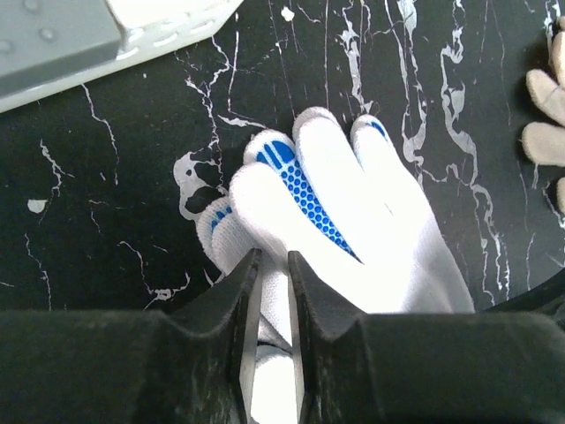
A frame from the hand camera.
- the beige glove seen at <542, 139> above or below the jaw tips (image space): Above.
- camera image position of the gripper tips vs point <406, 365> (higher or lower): Higher.
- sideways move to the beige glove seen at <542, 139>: 7.7 inches to the right.
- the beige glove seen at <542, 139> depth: 9.9 inches.
